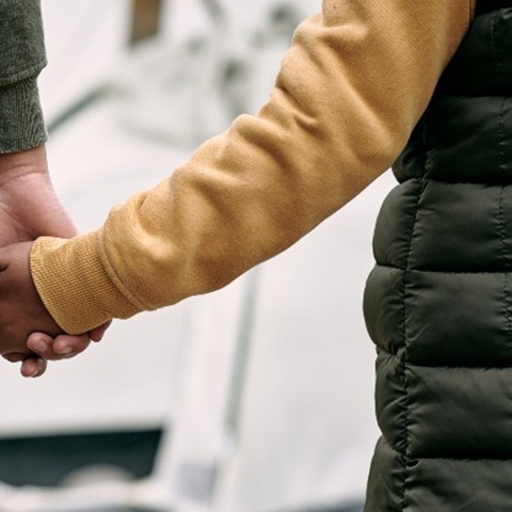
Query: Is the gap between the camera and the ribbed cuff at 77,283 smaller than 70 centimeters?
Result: No.
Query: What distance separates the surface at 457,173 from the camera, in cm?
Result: Roughly 151.7 centimeters.
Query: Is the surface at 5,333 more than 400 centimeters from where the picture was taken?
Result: No.
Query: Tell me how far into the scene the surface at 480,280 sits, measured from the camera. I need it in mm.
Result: 1499 millimeters.
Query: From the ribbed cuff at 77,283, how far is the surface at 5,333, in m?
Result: Around 0.132 meters, point to point.
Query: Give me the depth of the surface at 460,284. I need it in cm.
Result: The depth is 150.5 centimeters.
